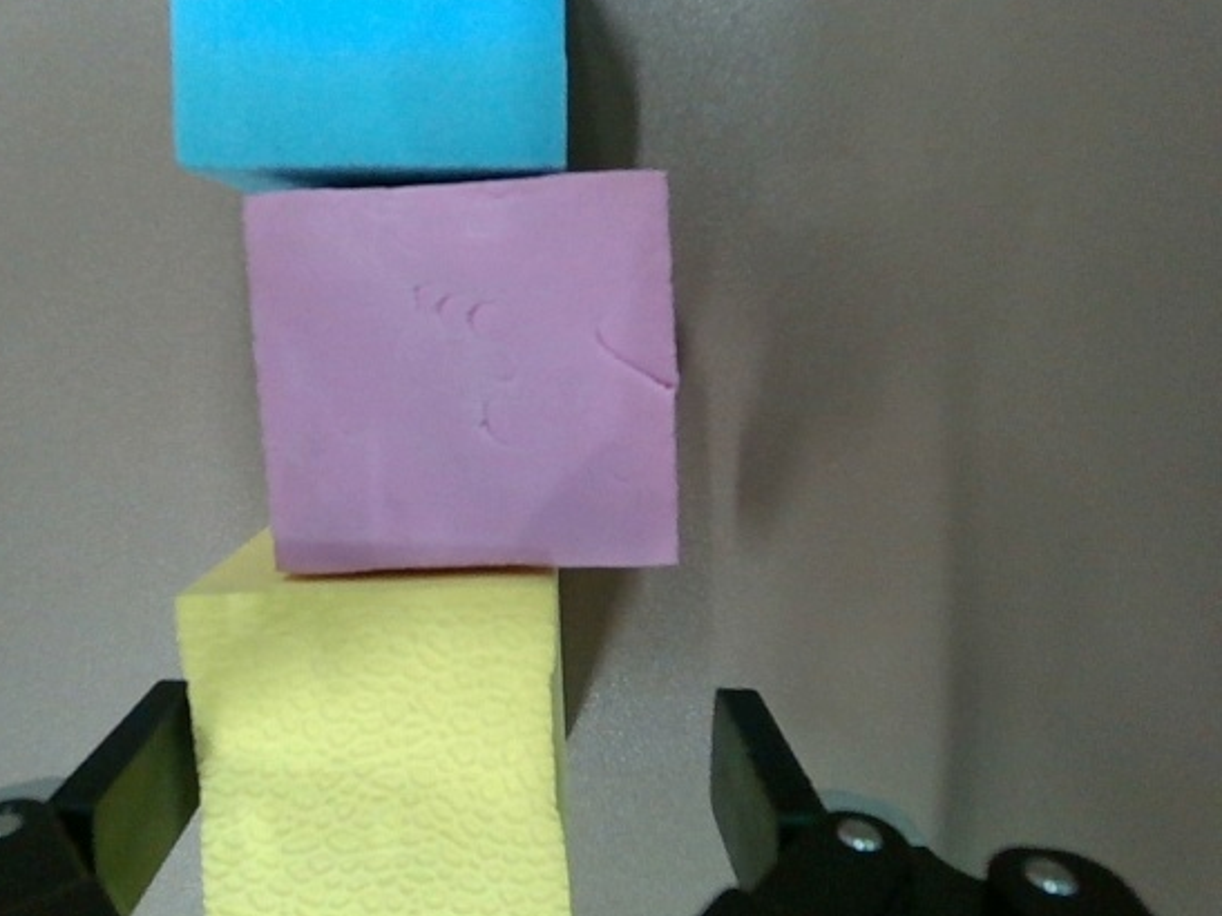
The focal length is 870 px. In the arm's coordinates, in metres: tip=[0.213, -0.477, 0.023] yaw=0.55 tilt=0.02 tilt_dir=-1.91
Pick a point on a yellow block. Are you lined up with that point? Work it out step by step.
Yellow block: pixel (378, 754)
Where the gripper would land: (459, 732)
Offset right in the image ≈ -0.010 m
Offset up in the image ≈ 0.012 m (measured in the arm's xy plane; from this camera angle, the point appears below the landing spot)
Image right, in the arm's axes = (cos(yaw), sin(yaw)) = (cos(0.55), sin(0.55)) = (0.853, 0.523)
Image up, in the arm's axes = (-sin(yaw), cos(yaw)) = (-0.523, 0.853)
Move = offset right · image right + offset up · image up = -0.010 · (0.853, 0.523) + 0.012 · (-0.523, 0.853) = (-0.015, 0.005) m
Goal = tip + move = (0.213, -0.477) + (-0.015, 0.005) = (0.198, -0.472) m
Length of the move = √((-0.015)² + 0.005²) = 0.016 m
Lined up (within 0.02 m)? 0.016 < 0.02, so yes
